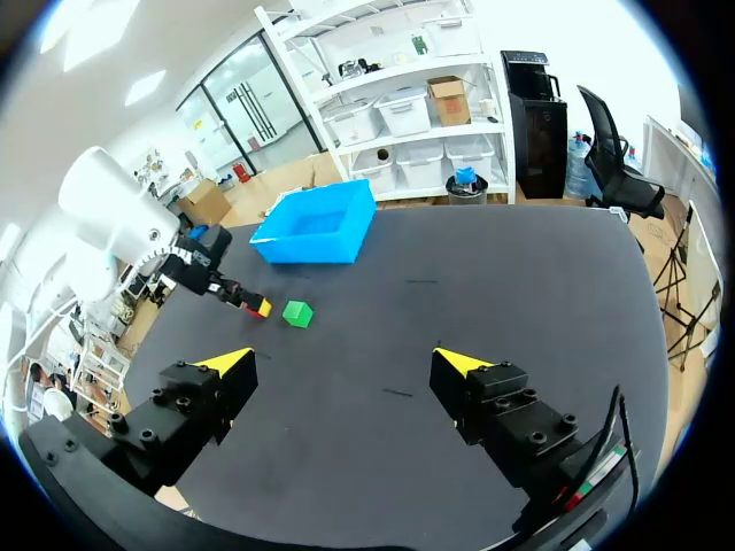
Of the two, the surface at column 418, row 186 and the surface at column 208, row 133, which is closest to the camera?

the surface at column 418, row 186

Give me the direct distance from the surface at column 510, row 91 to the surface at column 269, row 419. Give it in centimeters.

192.0 centimeters

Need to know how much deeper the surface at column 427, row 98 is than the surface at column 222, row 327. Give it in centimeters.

66.5 centimeters

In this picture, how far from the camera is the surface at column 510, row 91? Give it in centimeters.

100.9 centimeters

